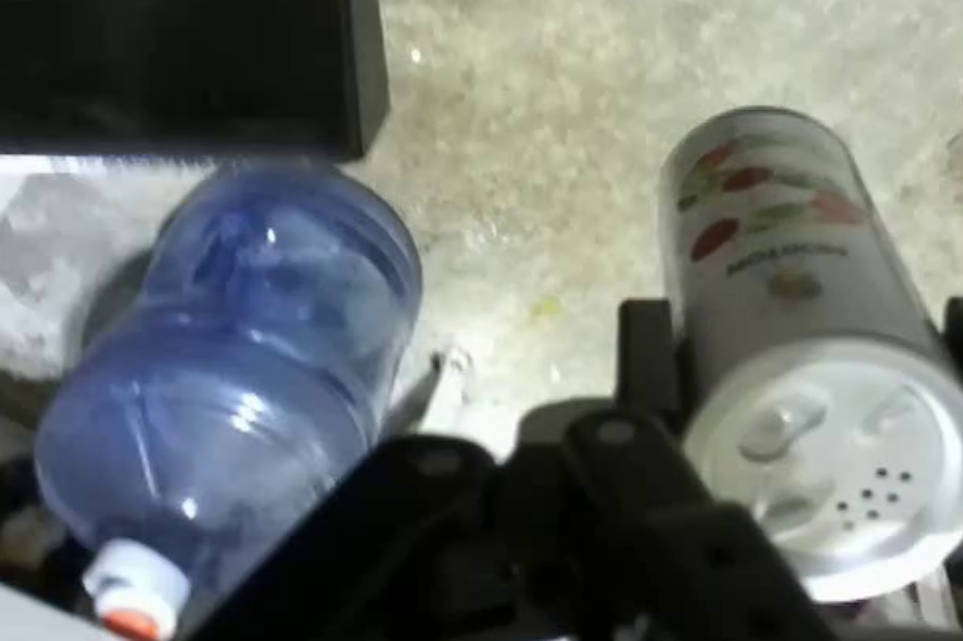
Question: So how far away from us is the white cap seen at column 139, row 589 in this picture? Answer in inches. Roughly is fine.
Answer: about 35 inches

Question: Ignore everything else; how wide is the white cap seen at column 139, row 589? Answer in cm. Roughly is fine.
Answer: about 8 centimeters

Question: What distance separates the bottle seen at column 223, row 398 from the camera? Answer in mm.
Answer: about 984 millimeters

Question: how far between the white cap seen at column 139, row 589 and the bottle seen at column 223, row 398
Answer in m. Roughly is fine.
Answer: about 0.17 meters

